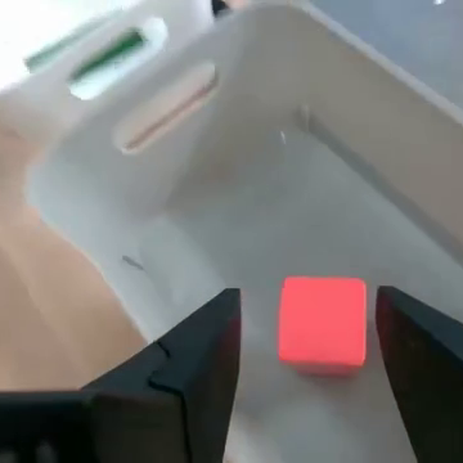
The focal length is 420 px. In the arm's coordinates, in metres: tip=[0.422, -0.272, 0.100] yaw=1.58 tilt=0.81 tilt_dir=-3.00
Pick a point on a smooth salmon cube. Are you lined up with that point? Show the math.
Smooth salmon cube: pixel (323, 323)
Spot straight below the gripper: (318, 333)
Gap right in the image ≈ 0.002 m
Gap up in the image ≈ 0.004 m
Image right, in the arm's axes = (cos(yaw), sin(yaw)) = (cos(1.58), sin(1.58)) = (-0.009, 1.000)
Image up, in the arm's axes = (-sin(yaw), cos(yaw)) = (-1.000, -0.009)
Move = gap right · image right + gap up · image up = 0.002 · (-0.009, 1.000) + 0.004 · (-1.000, -0.009) = (-0.004, 0.002) m
New position = tip + move = (0.422, -0.272) + (-0.004, 0.002) = (0.418, -0.270) m
Distance to move = √((-0.004)² + 0.002²) = 0.004 m
Lined up (within 0.02 m)? 0.004 < 0.02, so yes
